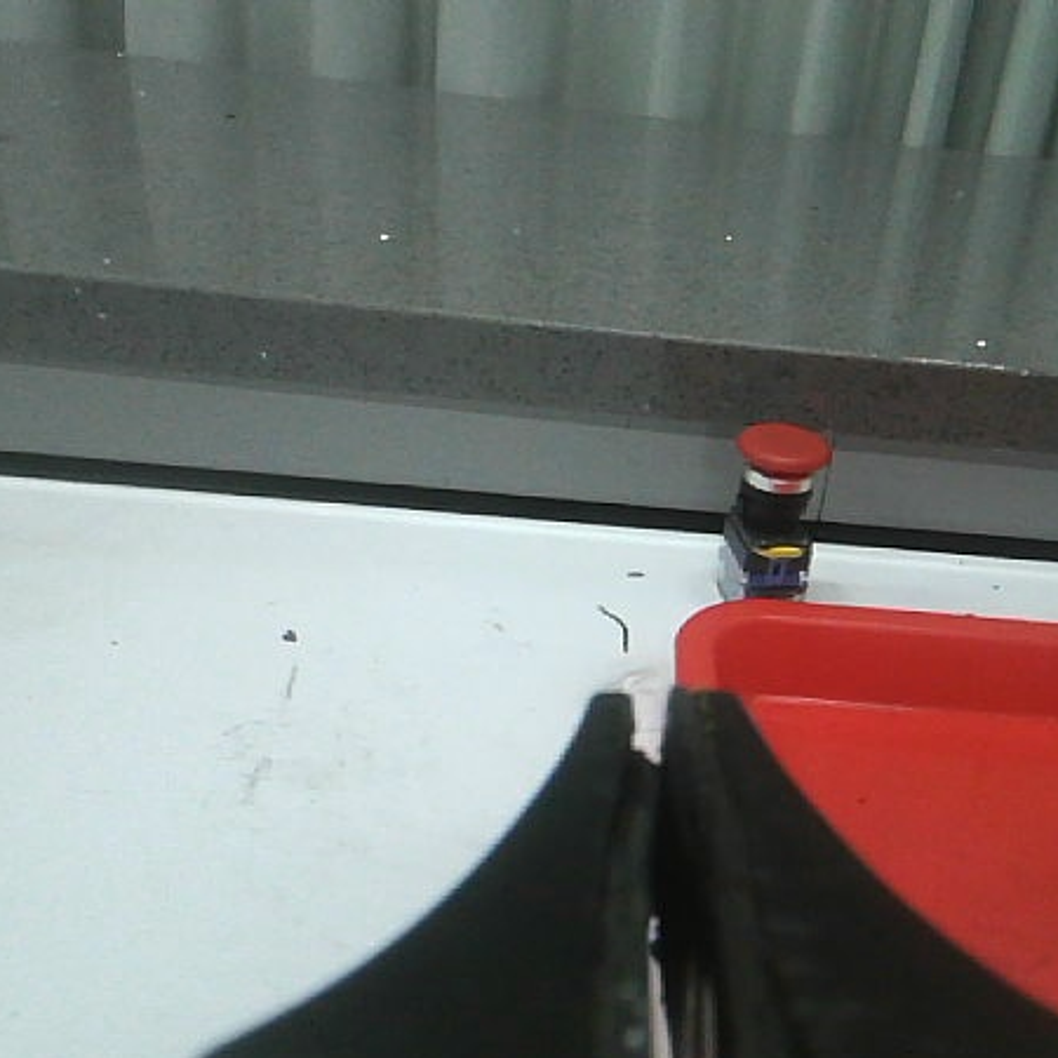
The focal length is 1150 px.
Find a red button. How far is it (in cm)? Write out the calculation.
Position in the image: (779, 447)
Opposite edges: (741, 450), (831, 450)
Size in the image = 831 - 741 = 90 px
True size ≈ 3.6 cm
Depth = focal length × true size / size in the image = 1150 × 3.6 / 90 = 46.0 cm
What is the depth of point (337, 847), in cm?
34.4
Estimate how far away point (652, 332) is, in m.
0.51
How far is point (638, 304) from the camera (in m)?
0.54
